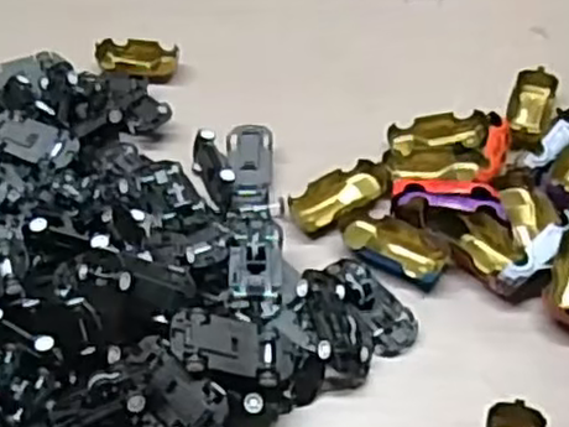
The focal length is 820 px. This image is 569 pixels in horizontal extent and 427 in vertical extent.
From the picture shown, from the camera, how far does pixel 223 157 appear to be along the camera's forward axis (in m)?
0.514

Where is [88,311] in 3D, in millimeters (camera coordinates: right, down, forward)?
(-98, 49, 401)

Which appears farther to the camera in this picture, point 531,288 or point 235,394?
point 531,288

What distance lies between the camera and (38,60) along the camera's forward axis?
0.591m

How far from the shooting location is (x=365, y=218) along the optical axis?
504 millimetres

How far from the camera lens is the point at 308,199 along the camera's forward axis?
1.699 feet

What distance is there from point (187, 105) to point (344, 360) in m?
0.246

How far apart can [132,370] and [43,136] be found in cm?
19.4

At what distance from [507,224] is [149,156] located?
231 millimetres

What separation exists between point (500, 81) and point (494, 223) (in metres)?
0.145

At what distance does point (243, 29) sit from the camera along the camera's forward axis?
0.667 m

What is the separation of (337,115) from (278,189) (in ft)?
0.291

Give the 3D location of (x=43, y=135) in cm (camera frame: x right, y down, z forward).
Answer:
(-15.9, -5.1, 52.7)

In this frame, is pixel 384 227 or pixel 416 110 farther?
pixel 416 110

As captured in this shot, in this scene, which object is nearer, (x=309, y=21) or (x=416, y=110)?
(x=416, y=110)

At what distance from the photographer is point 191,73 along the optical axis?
62.3 cm

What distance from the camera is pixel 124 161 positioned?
1.752 ft

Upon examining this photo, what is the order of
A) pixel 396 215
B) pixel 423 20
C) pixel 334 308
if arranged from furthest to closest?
1. pixel 423 20
2. pixel 396 215
3. pixel 334 308

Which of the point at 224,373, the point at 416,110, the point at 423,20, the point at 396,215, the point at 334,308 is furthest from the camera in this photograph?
the point at 423,20

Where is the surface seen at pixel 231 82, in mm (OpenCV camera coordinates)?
(-41, -99, 615)

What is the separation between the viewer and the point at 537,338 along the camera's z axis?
1.512ft

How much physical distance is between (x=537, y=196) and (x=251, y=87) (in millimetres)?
220

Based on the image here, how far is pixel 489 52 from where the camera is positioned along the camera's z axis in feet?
2.055
